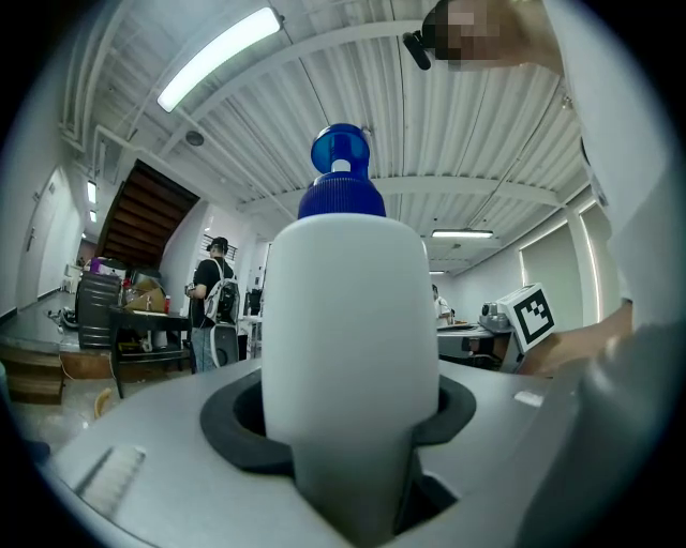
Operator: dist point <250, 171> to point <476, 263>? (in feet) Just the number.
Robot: 19.1
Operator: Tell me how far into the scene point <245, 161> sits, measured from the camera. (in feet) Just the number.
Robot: 5.5
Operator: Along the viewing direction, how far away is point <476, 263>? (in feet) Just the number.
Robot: 13.3
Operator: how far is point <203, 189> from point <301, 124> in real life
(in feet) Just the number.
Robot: 5.8
